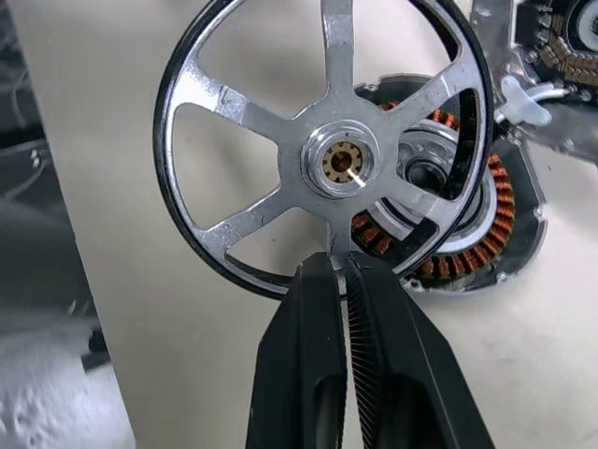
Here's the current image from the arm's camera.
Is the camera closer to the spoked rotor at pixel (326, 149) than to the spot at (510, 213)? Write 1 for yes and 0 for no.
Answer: 1
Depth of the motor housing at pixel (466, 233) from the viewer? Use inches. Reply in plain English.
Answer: The image puts the motor housing at pixel (466, 233) at a depth of 5.6 in.
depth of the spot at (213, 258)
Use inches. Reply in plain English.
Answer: From the lens, the spot at (213, 258) is about 3.8 in away.
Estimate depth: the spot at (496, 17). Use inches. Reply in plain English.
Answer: The distance from the camera to the spot at (496, 17) comes out to 5.3 in.
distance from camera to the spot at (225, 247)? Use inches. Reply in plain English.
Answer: The distance from the camera to the spot at (225, 247) comes out to 3.8 in.
